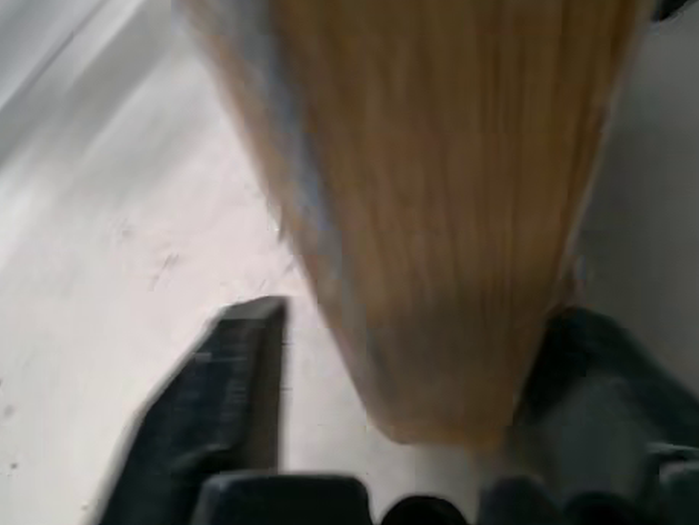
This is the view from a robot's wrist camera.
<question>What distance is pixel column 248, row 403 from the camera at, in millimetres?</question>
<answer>69 millimetres, roughly.</answer>
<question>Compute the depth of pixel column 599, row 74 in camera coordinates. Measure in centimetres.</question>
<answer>Depth: 5.8 centimetres.</answer>
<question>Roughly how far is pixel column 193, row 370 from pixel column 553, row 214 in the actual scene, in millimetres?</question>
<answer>~47 millimetres</answer>
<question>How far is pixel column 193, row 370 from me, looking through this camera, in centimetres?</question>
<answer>7.6 centimetres.</answer>
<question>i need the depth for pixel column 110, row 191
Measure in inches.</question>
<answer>9.9 inches.</answer>
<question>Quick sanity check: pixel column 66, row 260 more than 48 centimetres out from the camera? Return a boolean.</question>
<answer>False</answer>
